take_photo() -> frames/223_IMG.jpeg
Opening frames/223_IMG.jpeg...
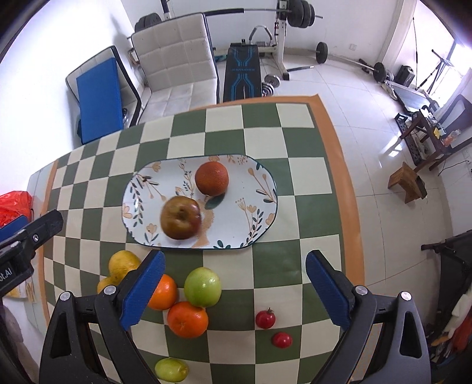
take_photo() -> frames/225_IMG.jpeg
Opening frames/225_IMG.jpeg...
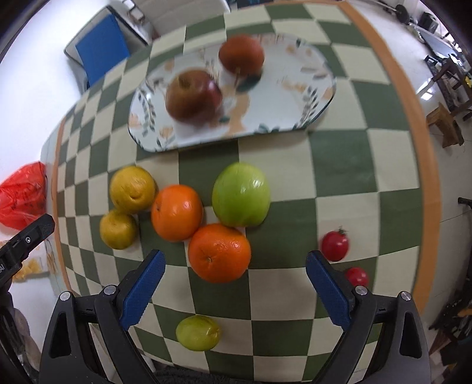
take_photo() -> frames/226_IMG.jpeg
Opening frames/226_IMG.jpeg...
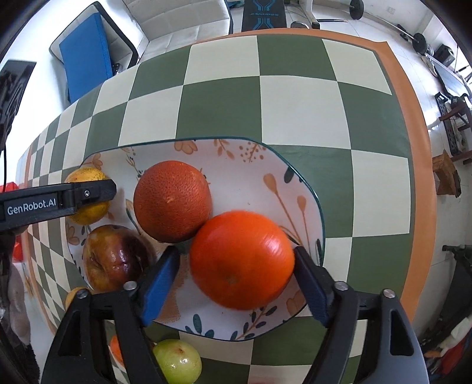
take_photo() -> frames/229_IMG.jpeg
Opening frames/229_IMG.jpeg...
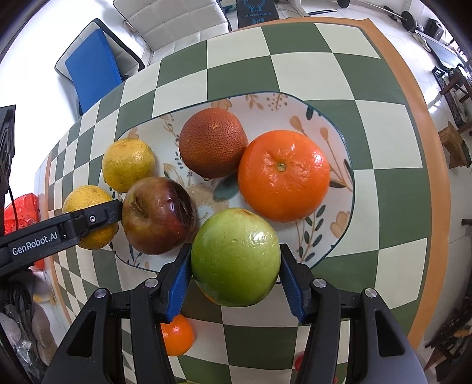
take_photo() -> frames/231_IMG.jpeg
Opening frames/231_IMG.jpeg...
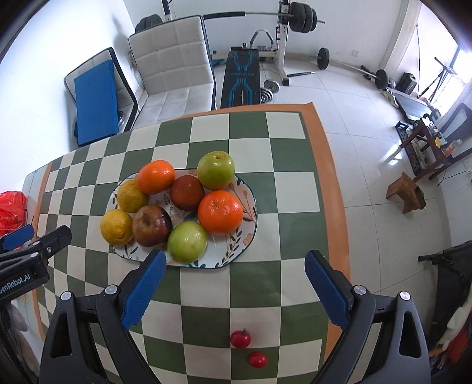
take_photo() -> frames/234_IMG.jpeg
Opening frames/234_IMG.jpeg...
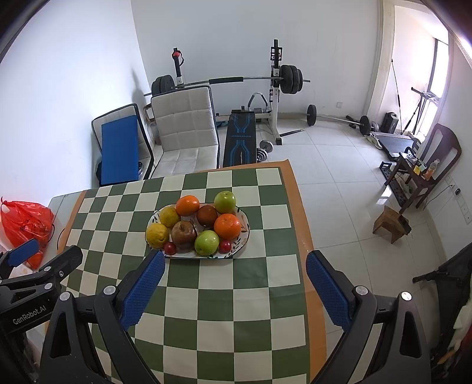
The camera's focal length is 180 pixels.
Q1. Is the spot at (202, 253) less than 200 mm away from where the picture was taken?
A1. no

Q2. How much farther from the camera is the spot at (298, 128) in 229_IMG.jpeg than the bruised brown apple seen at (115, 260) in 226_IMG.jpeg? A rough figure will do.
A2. 36 mm

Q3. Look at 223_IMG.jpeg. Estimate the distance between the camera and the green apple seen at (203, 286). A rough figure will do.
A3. 223 mm

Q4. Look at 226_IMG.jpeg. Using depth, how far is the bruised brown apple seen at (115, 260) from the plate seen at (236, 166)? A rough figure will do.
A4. 107 mm

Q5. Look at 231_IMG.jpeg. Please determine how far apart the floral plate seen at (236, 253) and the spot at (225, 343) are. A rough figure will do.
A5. 153 mm

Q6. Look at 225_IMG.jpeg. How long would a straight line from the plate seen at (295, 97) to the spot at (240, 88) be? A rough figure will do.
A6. 67 mm

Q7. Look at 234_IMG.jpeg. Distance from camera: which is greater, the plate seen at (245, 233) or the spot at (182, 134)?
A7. the spot at (182, 134)

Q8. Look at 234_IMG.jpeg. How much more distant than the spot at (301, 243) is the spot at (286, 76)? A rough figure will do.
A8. 950 mm

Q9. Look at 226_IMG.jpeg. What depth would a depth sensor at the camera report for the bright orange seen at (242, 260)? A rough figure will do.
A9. 84 mm

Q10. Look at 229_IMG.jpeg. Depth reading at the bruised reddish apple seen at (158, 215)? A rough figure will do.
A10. 116 mm

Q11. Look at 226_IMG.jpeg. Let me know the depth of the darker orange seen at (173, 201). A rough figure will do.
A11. 95 mm

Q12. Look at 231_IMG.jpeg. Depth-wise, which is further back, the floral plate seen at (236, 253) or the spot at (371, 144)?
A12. the spot at (371, 144)

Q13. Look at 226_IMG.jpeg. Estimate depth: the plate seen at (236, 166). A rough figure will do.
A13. 127 mm

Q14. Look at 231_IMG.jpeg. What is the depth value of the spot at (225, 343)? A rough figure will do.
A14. 221 mm

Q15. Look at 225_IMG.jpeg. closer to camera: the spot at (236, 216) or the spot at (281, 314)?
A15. the spot at (236, 216)

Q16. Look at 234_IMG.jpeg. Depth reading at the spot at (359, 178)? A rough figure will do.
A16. 1466 mm

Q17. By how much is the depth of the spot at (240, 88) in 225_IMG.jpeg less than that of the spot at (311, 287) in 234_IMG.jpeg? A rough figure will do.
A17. 158 mm

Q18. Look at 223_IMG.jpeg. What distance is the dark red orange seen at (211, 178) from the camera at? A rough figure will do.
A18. 259 mm

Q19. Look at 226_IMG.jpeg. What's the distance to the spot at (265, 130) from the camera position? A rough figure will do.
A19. 141 mm

